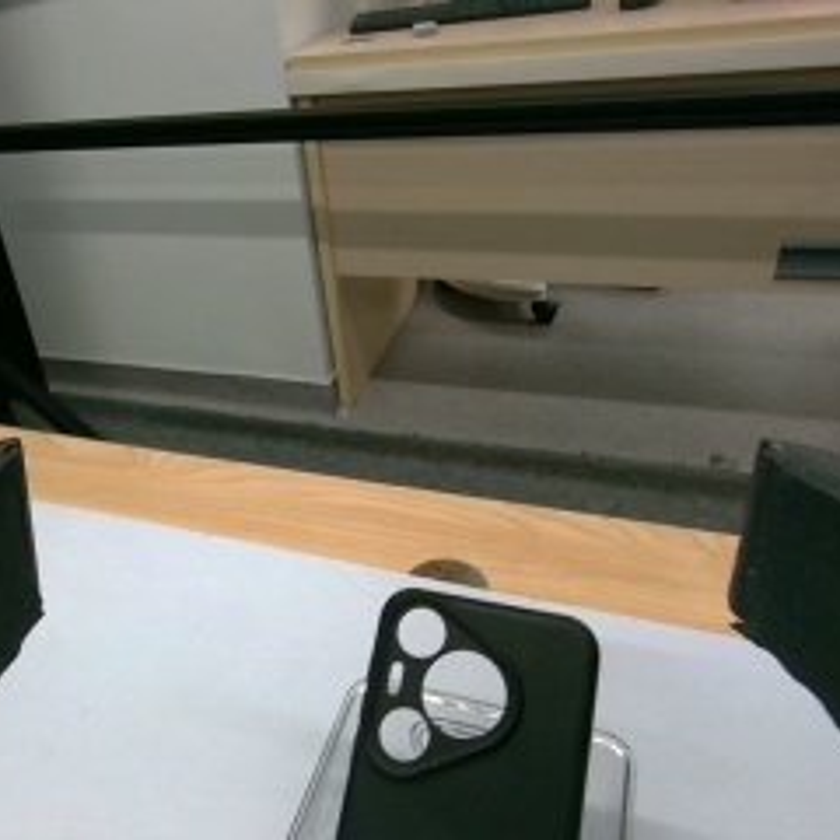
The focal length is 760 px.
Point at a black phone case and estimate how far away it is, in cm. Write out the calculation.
Pixel: (488, 785)
Edge pixels: (363, 710), (587, 751)
Apparent size = sqrt((587 - 363)^2 + (751 - 710)^2) = 228 px
Physical size ≈ 7.5 cm
Distance from the camera = focal length * physical size / apparent size = 760 * 7.5 / 228 = 25.0 cm
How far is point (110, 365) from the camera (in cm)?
190.9
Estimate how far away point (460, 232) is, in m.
1.41
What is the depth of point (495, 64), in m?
1.17
